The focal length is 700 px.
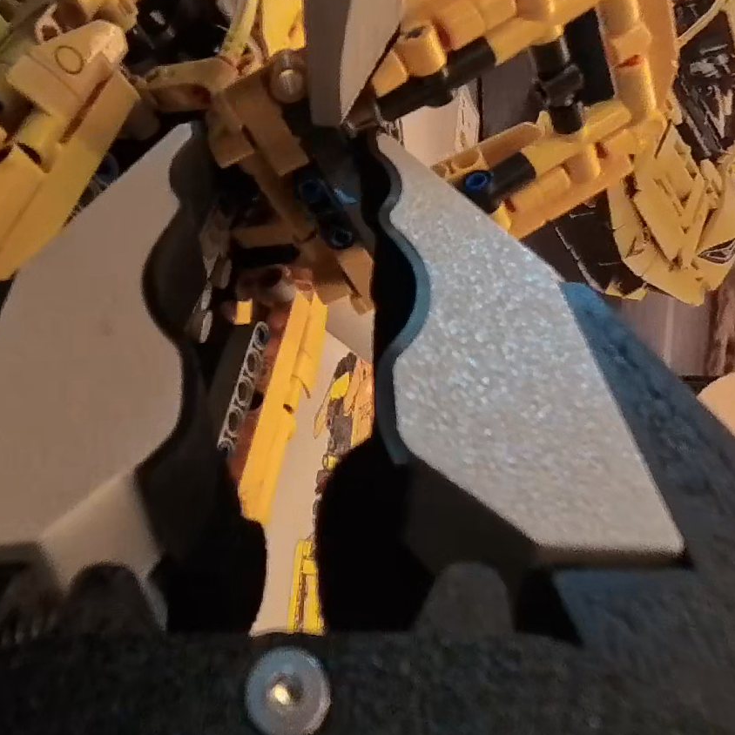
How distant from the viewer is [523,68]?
19.89 inches

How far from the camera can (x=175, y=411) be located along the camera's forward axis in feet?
0.251

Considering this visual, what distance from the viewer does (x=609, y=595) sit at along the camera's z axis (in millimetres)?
68

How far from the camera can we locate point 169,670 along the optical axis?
0.056 m

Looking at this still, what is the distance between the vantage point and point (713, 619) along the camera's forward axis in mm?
67

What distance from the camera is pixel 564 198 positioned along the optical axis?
0.165 metres

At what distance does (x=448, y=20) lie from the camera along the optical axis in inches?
4.82

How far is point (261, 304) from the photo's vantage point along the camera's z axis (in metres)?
0.186
